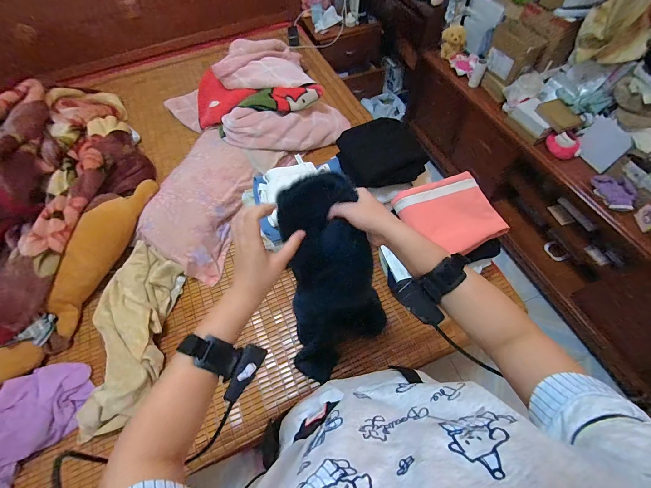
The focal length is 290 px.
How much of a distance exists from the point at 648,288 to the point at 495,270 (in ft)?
1.852

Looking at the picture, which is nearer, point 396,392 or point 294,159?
point 396,392

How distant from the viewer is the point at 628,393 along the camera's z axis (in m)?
1.201

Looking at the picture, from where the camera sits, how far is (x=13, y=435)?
0.730 meters

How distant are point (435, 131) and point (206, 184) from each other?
1410 millimetres

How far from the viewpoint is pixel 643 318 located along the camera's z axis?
105.1 centimetres

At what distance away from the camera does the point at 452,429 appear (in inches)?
9.77

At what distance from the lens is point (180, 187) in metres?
1.052

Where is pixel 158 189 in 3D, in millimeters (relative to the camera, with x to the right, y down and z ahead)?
(-626, -205, 1088)

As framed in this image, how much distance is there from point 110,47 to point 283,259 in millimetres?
2274

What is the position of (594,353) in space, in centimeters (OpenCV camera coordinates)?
(117.5, 48.0, 127.4)

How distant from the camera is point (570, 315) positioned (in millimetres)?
1316

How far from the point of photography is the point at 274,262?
0.383 meters

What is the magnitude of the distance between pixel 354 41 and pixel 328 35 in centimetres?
22.2

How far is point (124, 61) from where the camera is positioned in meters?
1.866

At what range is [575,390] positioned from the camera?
0.833ft

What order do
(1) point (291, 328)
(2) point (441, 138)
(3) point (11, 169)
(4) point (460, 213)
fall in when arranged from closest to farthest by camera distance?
(4) point (460, 213) → (1) point (291, 328) → (3) point (11, 169) → (2) point (441, 138)

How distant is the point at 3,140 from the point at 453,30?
75.95 inches

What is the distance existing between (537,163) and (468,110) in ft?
1.565

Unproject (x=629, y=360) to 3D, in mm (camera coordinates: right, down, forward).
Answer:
(1199, 460, 1150)

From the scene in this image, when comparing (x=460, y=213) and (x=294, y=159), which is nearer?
(x=460, y=213)

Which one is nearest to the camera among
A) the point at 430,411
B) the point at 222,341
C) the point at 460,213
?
the point at 430,411
